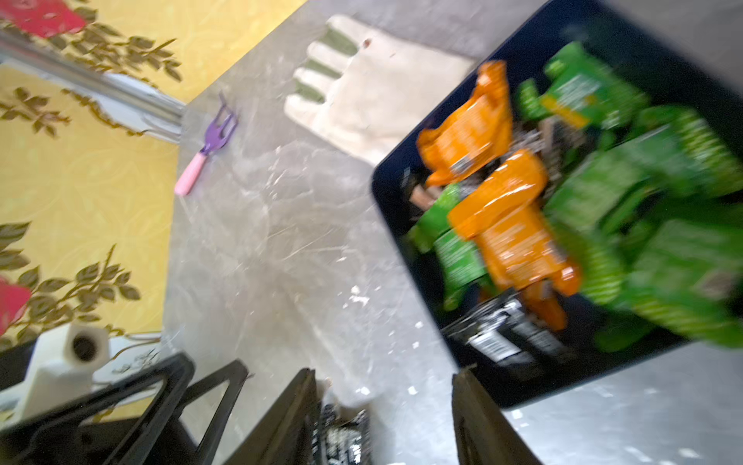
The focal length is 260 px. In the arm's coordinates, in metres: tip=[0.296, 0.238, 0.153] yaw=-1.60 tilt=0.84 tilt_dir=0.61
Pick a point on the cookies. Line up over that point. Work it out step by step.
Cookies: pixel (510, 225)
Spot straight below the gripper: (458, 340)
Error right in the picture ≈ 0.035 m
Error up in the picture ≈ 0.069 m
Picture right, in the arm's axes = (cos(yaw), sin(yaw)) = (cos(-1.60), sin(-1.60)) = (-0.029, -1.000)
Picture up, in the arm's axes = (-sin(yaw), cos(yaw)) = (1.000, -0.029)
Move = error right × picture right + error up × picture up = 0.035 × (-0.029, -1.000) + 0.069 × (1.000, -0.029) = (0.068, -0.037) m
New position = tip + move = (0.296, 0.238) + (0.068, -0.037) = (0.364, 0.201) m
Distance to move = √(0.068² + (-0.037)²) = 0.077 m
Lined up to begin with (within 0.02 m)? 0.077 ≥ 0.02, so no
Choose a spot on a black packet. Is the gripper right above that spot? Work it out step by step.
Black packet: pixel (341, 436)
Spot straight below the gripper: (458, 340)
Error right in the picture ≈ -0.130 m
Error up in the picture ≈ -0.103 m
Picture right, in the arm's axes = (cos(yaw), sin(yaw)) = (cos(-1.60), sin(-1.60)) = (-0.029, -1.000)
Picture up, in the arm's axes = (-sin(yaw), cos(yaw)) = (1.000, -0.029)
Move = error right × picture right + error up × picture up = -0.130 × (-0.029, -1.000) + (-0.103) × (1.000, -0.029) = (-0.099, 0.133) m
New position = tip + move = (0.296, 0.238) + (-0.099, 0.133) = (0.197, 0.371) m
Distance to move = √((-0.099)² + 0.133²) = 0.166 m
Lined up (within 0.02 m)? 0.166 ≥ 0.02, so no
